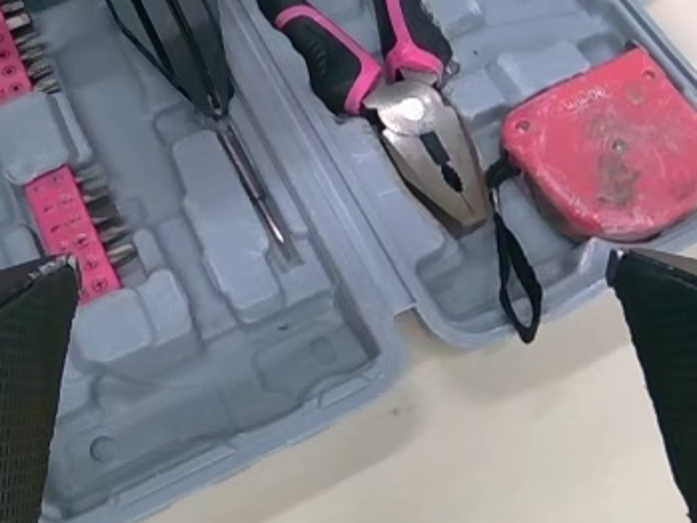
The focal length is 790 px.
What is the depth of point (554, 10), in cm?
27.8
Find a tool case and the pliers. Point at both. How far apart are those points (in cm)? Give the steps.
Tool case: pixel (228, 352), depth ≈ 23.9 cm
Pliers: pixel (428, 140), depth ≈ 25.3 cm
Gap in the image plane ≈ 9.1 cm
Depth gap = 25.3 − 23.9 = 1.4 cm
Distance = √(gap in the image plane² + depth gap²) = √(9.1² + 1.4²) = 9.2 cm
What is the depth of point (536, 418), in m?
0.231
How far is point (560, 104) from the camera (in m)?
0.252
